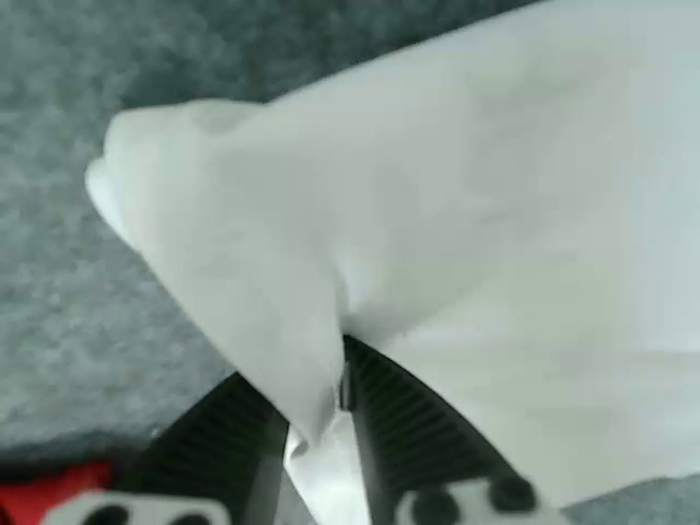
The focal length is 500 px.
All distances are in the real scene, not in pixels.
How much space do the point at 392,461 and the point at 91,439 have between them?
0.085 meters

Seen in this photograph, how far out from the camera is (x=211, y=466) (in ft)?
0.350

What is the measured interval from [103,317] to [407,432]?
7.3 centimetres

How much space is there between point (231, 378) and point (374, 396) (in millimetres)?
39

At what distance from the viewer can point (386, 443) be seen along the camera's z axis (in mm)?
114

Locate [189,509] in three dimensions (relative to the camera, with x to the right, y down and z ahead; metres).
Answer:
(-0.025, 0.042, 0.085)

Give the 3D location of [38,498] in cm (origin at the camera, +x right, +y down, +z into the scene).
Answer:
(-7.7, 6.2, 12.8)

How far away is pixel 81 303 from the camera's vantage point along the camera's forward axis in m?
0.107

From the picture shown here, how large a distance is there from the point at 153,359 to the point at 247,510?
0.042 metres

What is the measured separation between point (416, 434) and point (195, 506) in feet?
0.169

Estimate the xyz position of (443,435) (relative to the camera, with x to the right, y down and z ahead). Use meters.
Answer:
(0.024, 0.040, 0.113)

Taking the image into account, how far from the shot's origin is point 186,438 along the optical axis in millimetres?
113

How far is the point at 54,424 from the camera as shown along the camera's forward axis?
13.2 cm

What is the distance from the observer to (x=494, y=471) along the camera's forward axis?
102mm

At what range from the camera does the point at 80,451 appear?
0.141 m

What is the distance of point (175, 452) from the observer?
0.358 feet

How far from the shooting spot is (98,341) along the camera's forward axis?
0.113 meters
